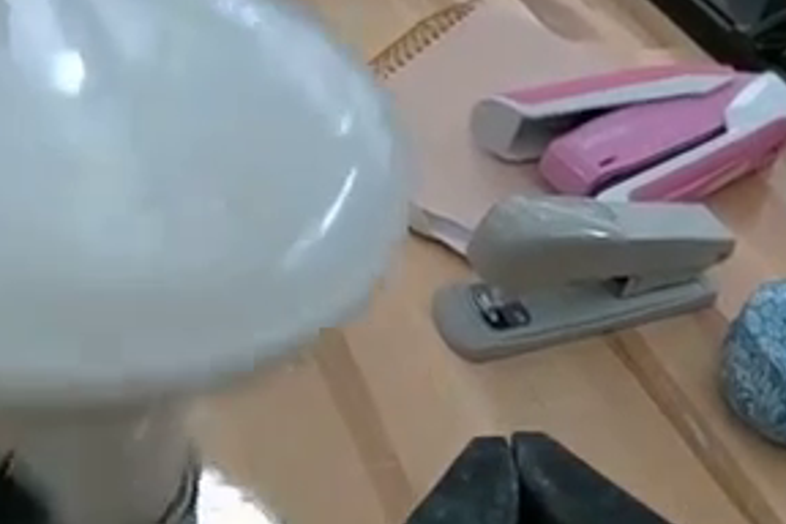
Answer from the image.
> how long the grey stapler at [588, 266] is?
Roughly 11.8 cm.
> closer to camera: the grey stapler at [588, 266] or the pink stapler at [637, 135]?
The grey stapler is nearer the lens.
